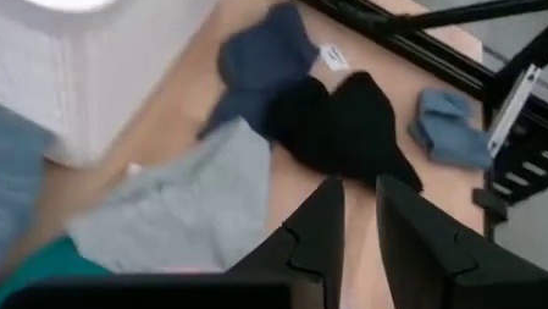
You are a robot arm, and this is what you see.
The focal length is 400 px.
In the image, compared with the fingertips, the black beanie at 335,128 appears higher.
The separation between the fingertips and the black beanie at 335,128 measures 34.6 cm.
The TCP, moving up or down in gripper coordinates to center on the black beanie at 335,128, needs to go 10.9 cm down.
